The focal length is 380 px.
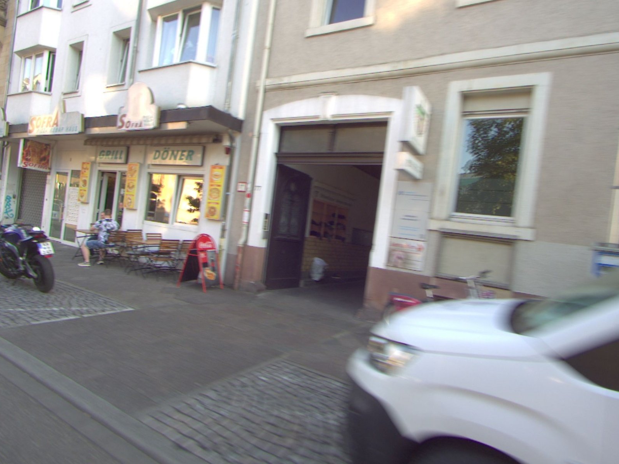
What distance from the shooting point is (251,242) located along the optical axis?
815cm

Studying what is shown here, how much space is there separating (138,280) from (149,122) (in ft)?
11.0

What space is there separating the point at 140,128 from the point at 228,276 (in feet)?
12.4

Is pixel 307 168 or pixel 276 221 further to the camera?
pixel 307 168

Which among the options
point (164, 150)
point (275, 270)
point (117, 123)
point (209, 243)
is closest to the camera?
point (209, 243)

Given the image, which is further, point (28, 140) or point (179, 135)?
point (28, 140)

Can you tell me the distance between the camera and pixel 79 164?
1237 cm

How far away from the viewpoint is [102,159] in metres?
11.5

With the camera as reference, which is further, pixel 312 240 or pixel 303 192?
pixel 312 240

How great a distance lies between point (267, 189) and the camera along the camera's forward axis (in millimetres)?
8127

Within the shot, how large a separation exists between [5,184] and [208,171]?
1120 centimetres

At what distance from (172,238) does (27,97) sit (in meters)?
8.43

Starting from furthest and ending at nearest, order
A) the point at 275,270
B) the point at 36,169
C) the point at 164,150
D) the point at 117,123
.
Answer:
the point at 36,169 → the point at 164,150 → the point at 117,123 → the point at 275,270

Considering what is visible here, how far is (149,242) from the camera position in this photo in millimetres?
9299

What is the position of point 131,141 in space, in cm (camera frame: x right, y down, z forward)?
(-484, -235, 1042)

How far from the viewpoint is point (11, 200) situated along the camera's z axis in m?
15.1

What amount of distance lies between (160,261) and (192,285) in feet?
2.94

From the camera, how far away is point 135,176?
10452 millimetres

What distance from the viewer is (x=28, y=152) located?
12521 millimetres

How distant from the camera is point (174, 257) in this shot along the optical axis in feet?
28.4

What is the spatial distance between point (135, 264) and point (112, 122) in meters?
3.50

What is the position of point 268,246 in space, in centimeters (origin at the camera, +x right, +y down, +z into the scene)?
(-90, 30, 826)

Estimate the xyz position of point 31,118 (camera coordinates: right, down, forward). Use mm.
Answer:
(-8347, -3253, 11587)
